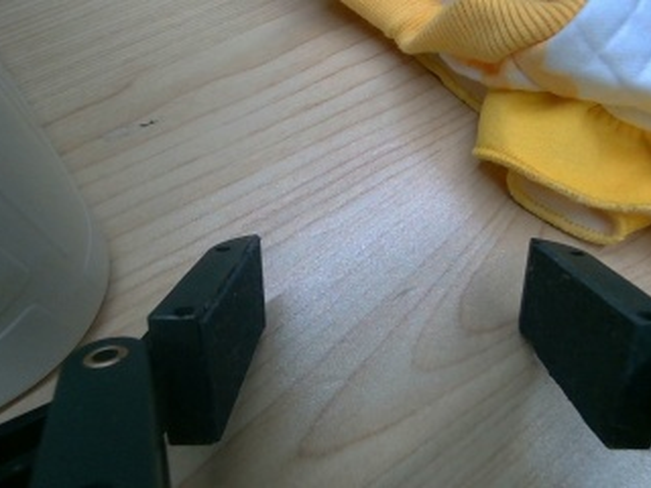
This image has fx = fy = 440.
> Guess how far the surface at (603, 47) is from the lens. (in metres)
0.10 m
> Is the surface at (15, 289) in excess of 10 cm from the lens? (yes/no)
no
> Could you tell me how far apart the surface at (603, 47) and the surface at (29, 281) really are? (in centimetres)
13 cm
